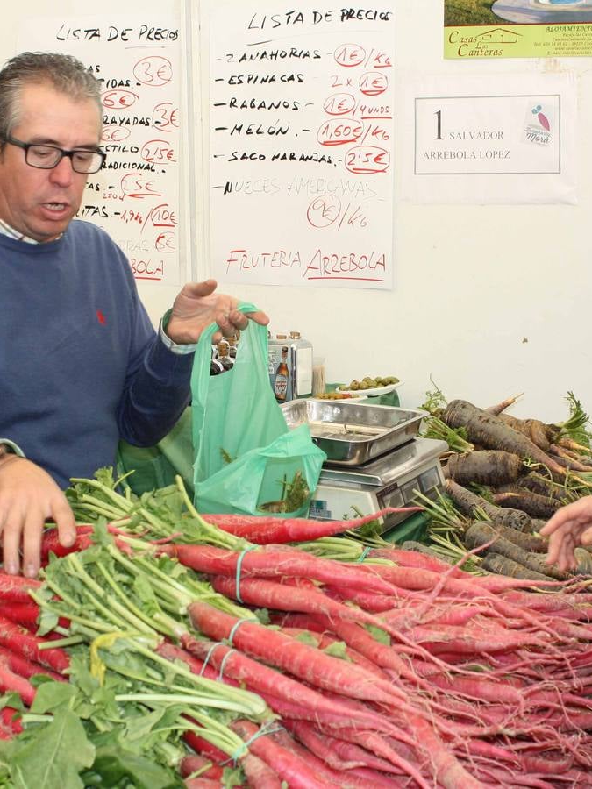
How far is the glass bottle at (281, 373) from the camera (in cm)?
362.3
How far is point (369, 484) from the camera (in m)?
2.559
